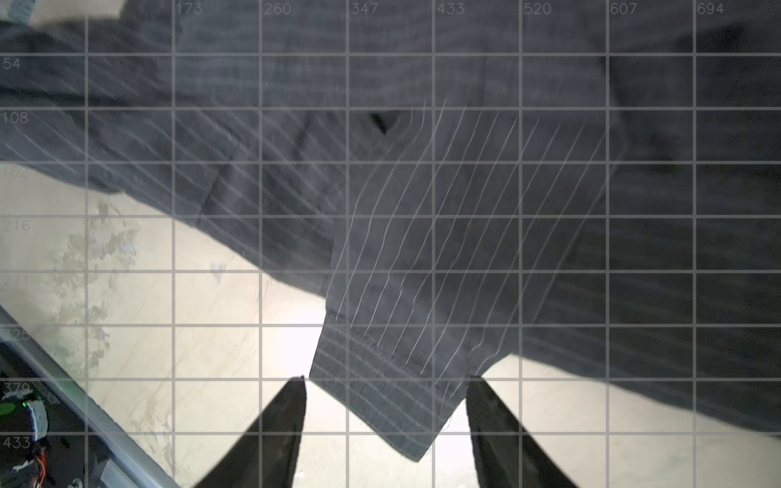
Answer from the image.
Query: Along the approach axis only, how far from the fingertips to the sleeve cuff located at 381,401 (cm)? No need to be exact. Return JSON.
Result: {"value_cm": 6}
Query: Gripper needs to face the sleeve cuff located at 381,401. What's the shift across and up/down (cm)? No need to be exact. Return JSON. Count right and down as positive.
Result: {"right_cm": 0, "down_cm": 9}
